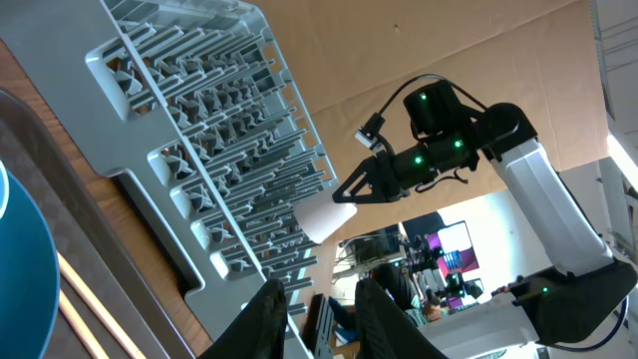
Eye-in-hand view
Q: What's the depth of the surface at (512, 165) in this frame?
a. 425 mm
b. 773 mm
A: a
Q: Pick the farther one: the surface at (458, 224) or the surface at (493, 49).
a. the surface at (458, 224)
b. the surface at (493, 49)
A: a
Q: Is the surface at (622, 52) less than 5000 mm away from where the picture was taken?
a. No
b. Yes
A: b
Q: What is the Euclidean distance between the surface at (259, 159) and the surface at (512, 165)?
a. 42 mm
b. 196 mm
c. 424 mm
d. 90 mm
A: c
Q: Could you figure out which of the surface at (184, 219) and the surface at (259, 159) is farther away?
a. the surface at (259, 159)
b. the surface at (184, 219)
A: a
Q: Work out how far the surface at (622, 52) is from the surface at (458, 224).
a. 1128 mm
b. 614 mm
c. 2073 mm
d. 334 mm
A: c
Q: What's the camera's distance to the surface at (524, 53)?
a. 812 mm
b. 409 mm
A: a
